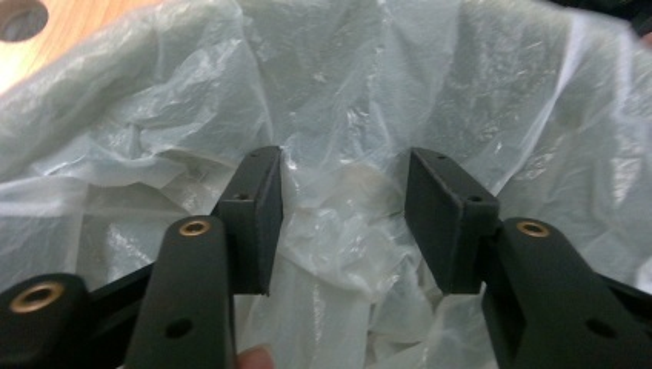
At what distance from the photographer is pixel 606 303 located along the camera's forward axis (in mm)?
55

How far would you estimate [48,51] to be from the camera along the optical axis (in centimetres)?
28.5

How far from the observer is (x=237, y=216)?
0.08 m

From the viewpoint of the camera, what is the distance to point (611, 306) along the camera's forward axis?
54 mm

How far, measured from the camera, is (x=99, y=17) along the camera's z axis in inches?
11.75

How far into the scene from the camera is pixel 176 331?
52 mm
